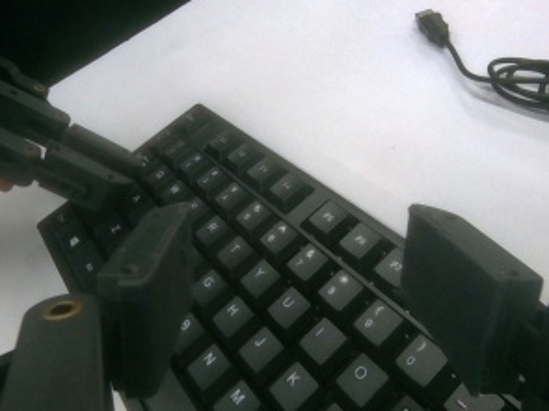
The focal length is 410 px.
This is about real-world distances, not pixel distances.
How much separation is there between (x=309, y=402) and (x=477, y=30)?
26.6 cm

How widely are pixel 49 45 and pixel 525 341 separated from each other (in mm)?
478

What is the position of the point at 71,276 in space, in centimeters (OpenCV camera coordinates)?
(-10.5, 3.7, 20.6)

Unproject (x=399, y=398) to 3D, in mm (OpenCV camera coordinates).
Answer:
(40, 63, 132)

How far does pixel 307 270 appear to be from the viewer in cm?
16.8

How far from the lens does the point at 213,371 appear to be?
15.2 cm

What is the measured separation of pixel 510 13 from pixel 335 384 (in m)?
0.278

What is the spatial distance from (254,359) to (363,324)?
0.043 m

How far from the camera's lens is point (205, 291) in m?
0.175

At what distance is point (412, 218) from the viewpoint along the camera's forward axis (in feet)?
0.317

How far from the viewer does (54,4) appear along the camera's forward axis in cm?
39.9

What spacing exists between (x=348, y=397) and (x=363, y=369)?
0.035ft

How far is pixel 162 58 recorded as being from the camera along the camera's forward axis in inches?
14.13

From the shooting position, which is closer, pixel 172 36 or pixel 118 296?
pixel 118 296

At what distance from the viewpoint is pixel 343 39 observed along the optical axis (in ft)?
1.016

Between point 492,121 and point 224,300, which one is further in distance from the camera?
point 492,121

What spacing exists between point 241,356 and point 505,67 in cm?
21.6

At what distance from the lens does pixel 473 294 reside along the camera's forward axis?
0.075 metres

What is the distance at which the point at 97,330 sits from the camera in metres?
0.060

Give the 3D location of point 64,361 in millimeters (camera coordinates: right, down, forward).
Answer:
(-29, 21, 54)

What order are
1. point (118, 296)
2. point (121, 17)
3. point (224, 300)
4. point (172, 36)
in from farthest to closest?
point (121, 17) > point (172, 36) > point (224, 300) > point (118, 296)

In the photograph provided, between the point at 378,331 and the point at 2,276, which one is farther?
the point at 2,276

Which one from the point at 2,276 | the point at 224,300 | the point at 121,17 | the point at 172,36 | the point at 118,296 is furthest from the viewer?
the point at 121,17
